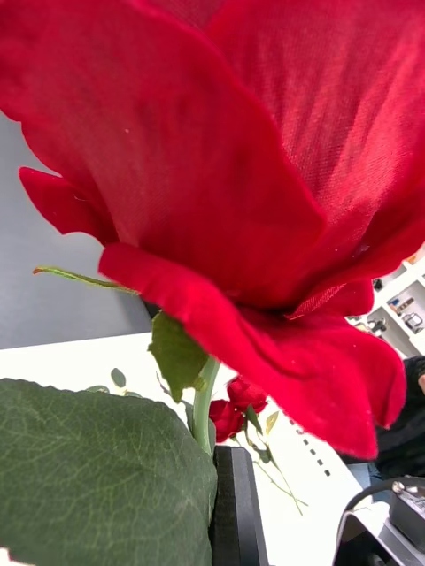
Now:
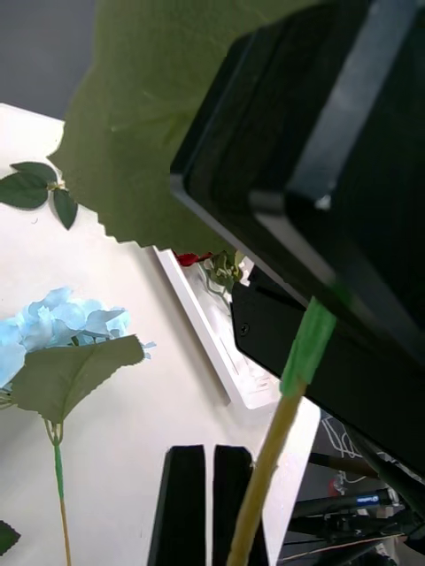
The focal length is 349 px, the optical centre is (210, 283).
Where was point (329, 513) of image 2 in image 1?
out of view
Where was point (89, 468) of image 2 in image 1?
out of view
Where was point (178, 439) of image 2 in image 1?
out of view
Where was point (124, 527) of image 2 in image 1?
out of view
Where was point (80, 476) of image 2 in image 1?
out of view
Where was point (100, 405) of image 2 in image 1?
out of view
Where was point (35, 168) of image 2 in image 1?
[94, 391]
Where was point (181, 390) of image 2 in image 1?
out of view
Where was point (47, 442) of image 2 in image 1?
out of view
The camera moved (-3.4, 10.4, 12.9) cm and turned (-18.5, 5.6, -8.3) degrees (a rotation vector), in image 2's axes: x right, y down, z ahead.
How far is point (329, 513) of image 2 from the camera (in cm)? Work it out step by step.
Match in image 1: out of view, so can't triangulate
Depth by eye ≈ 99.6 cm
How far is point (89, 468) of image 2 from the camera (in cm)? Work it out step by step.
Match in image 1: out of view, so can't triangulate
Depth by eye ≈ 33.4 cm
